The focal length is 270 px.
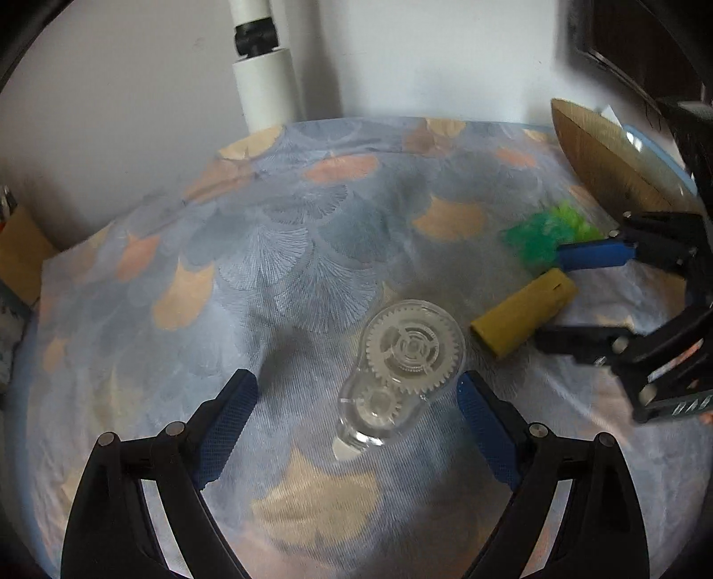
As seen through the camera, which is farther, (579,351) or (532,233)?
(532,233)

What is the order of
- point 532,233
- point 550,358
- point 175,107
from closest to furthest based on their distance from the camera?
point 550,358 < point 532,233 < point 175,107

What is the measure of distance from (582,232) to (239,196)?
0.817 ft

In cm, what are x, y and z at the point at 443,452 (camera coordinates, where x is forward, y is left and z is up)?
(9.9, -3.8, -6.6)

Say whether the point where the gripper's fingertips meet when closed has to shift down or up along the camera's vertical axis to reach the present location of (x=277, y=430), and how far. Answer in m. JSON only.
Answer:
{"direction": "down", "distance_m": 0.024}

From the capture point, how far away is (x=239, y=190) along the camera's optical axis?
0.590 ft

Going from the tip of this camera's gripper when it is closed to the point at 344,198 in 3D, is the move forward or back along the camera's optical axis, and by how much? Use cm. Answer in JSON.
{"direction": "forward", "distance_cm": 4.0}

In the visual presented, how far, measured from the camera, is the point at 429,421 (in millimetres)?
107

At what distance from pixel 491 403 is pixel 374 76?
31.4cm

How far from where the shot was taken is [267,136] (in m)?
0.175

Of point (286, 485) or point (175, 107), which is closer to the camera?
point (286, 485)

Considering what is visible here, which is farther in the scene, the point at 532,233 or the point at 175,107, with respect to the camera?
the point at 175,107

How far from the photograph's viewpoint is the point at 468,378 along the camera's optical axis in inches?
3.96

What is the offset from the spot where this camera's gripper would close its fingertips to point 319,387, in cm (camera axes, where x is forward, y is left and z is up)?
(-1.1, 1.5, -0.6)

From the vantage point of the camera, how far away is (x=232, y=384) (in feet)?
0.322

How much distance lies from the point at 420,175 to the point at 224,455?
0.718 ft

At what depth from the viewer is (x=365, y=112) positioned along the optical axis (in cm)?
26.2

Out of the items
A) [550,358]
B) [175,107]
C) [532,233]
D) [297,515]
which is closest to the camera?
[297,515]

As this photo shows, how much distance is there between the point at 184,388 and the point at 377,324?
0.109 metres

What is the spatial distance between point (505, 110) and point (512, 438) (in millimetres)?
415

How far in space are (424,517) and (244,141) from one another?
25.6cm

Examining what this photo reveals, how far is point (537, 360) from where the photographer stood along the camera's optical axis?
0.116 metres

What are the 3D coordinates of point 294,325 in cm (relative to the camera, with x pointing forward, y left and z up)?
(13.5, 2.9, -1.4)

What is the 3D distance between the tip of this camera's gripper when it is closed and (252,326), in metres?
0.055

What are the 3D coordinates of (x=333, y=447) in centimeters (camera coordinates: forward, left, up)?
(10.4, 0.8, -6.4)

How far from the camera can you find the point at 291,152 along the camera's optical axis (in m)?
0.186

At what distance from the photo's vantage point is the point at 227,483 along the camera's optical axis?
9.4 cm
